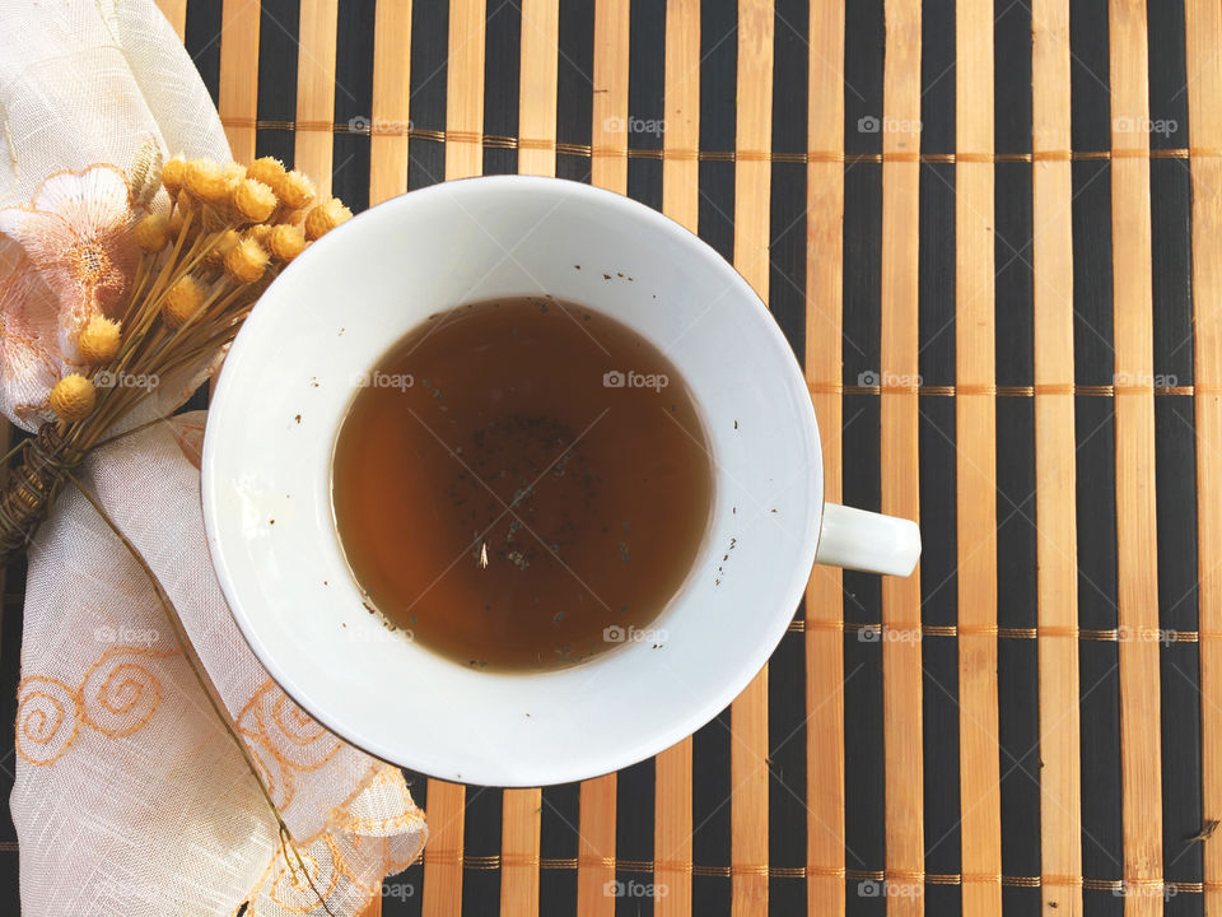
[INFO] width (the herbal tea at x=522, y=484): 7.2cm
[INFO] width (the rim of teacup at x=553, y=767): 9.8cm
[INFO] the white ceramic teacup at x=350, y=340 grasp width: 10.2cm
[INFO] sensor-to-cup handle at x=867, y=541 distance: 19.1cm
